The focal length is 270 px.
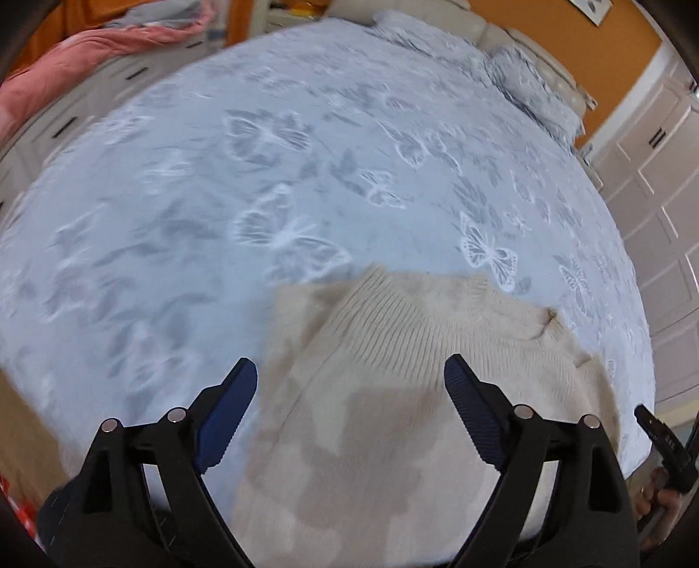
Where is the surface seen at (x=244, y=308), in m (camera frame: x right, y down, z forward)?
(-0.083, 0.019, 0.204)

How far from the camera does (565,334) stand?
0.285 meters

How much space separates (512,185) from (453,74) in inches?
32.88

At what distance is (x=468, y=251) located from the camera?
1.023 feet

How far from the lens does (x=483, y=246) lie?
1.072 feet

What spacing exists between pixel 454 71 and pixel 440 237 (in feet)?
3.825

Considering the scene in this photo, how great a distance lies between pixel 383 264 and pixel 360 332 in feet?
0.316

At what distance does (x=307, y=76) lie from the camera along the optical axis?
1.414ft

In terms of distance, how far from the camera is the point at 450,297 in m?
0.253

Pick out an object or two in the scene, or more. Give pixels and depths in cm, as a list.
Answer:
- bed [174, 218]: 21.7 cm
- cream ribbed-knit sweater [393, 393]: 17.4 cm

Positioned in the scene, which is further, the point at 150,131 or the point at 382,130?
the point at 382,130

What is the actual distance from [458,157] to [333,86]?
285 millimetres

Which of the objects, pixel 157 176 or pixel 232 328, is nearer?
pixel 232 328

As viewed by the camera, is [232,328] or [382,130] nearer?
[232,328]

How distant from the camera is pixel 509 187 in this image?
1.458 ft

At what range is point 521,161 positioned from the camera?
558mm

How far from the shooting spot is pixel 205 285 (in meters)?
0.202

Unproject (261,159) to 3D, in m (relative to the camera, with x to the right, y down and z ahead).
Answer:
(-0.103, -0.147, 0.281)
